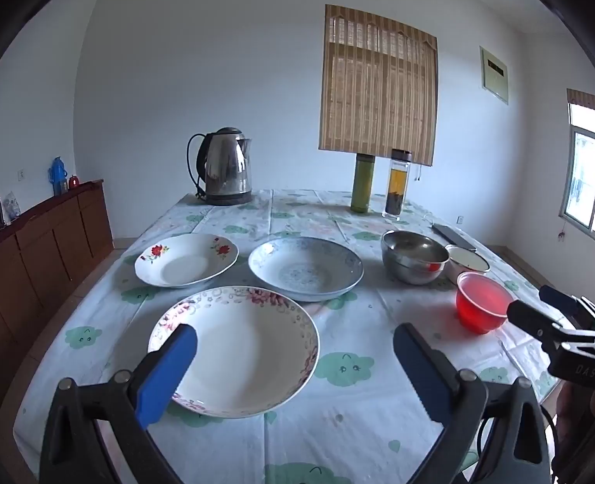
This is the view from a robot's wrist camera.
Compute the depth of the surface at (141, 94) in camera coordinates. 1.47 metres.
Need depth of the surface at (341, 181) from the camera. 2.03 metres.
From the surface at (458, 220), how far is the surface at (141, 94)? 3.49 metres.
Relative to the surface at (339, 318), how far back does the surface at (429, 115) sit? 1.53 metres.
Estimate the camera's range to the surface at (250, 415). 0.14 metres.
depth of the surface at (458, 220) 2.28 metres.
